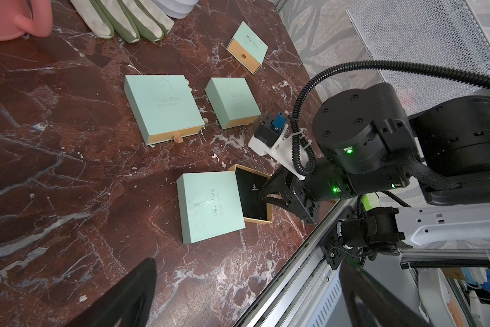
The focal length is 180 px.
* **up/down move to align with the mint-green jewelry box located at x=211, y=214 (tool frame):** down: 100 mm
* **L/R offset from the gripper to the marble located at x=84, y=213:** left: 198 mm
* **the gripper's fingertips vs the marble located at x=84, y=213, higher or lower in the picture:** lower
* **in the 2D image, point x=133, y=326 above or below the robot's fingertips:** below
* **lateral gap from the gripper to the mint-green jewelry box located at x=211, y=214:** left: 54 mm
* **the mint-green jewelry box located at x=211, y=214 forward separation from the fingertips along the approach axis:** 151 mm
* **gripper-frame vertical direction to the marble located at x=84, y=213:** down
